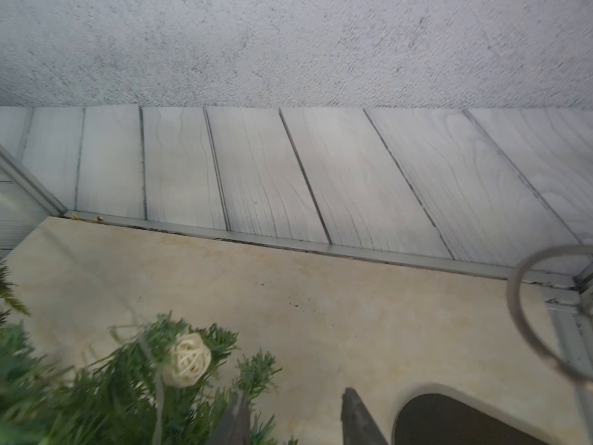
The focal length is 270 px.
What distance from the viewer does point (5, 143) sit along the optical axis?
584 millimetres

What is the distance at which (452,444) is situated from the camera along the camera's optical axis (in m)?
0.293

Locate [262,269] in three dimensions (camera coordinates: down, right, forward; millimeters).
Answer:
(86, -66, 501)

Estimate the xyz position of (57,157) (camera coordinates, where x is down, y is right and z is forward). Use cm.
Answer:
(-12.6, -51.1, 57.7)

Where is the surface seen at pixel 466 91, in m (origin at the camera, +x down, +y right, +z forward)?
(-0.139, 0.196, 0.316)

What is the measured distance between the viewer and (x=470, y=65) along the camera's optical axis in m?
0.299

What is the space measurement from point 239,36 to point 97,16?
208 mm

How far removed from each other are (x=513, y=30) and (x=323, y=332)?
1.314 feet

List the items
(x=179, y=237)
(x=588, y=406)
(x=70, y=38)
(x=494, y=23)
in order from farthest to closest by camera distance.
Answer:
(x=179, y=237) → (x=70, y=38) → (x=588, y=406) → (x=494, y=23)

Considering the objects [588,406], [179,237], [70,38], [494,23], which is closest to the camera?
[494,23]

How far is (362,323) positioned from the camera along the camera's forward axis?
41.1 centimetres

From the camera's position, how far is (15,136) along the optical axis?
22.17 inches

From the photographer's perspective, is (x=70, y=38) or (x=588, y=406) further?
(x=70, y=38)

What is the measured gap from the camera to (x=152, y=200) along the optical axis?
593mm

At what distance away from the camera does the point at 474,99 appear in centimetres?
32.0

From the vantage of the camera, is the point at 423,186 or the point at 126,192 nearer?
the point at 423,186

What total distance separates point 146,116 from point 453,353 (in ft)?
1.979

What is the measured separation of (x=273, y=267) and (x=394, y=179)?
0.257 metres

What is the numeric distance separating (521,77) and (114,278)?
2.310 feet

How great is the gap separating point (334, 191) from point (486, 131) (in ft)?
0.706

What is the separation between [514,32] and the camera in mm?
270

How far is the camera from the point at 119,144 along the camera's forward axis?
51.8cm
